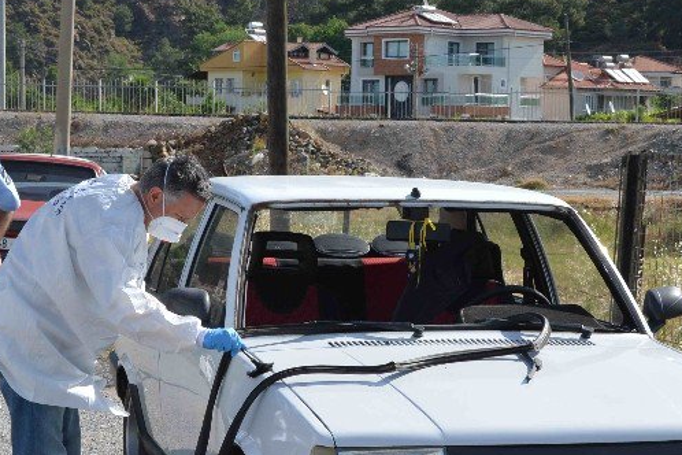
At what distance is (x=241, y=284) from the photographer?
5597 millimetres

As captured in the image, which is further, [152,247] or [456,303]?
[152,247]

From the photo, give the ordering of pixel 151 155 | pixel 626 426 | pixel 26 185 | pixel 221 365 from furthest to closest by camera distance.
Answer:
pixel 151 155 → pixel 26 185 → pixel 221 365 → pixel 626 426

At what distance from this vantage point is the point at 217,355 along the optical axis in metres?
5.36

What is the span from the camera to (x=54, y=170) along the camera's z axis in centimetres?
1510

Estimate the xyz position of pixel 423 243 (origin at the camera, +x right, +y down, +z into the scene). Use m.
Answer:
(0.36, 0.07, 6.22)

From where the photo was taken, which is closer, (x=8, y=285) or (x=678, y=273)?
(x=8, y=285)

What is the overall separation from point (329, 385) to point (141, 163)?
37.0 m

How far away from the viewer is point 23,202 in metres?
14.1

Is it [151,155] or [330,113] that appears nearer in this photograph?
[151,155]

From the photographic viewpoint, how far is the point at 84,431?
8.81 meters

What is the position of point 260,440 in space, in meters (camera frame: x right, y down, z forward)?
(-0.26, 0.70, 4.64)

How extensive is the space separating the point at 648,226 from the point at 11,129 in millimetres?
43390

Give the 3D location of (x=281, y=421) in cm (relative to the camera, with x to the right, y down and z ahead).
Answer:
(-19, 62, 453)

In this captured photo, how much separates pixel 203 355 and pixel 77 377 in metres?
0.66

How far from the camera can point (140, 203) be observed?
4.88 m

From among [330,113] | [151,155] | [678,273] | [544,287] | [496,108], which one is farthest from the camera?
[496,108]

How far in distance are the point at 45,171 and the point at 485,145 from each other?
122 ft

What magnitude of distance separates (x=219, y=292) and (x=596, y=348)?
151cm

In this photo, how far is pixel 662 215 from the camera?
929cm

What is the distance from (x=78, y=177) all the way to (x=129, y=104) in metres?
51.6

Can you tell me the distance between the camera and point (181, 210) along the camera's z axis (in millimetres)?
4797

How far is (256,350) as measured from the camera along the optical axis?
5221mm
